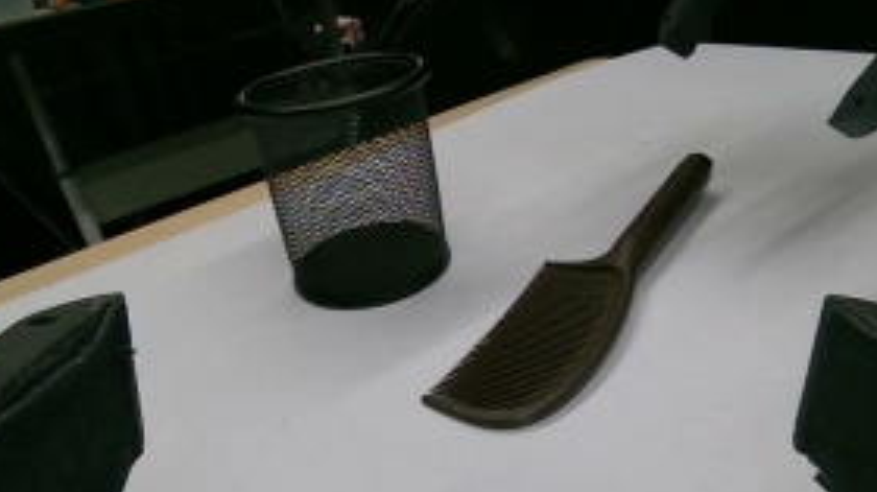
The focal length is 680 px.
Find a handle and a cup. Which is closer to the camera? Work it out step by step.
Handle: at (662, 214), depth ≈ 32.9 cm
Cup: at (333, 114), depth ≈ 28.0 cm
Comparison: 28.0 < 32.9
Answer: cup
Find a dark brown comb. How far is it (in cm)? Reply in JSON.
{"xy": [527, 368], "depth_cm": 26.0}
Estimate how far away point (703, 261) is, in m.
0.31
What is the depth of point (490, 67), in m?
1.21
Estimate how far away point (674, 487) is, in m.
0.20
